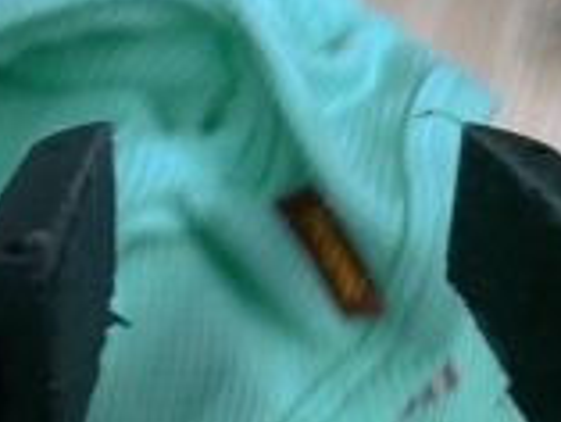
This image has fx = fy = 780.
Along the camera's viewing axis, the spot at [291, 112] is 6.3 inches out.
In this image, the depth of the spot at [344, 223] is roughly 6.4 inches.
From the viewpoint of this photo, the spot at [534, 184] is 3.5 inches away.
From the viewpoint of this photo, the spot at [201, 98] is 6.7 inches away.
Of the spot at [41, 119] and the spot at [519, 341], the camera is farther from the spot at [41, 119].
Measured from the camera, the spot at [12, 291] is 2.8 inches away.
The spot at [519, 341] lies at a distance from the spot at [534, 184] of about 0.7 inches.
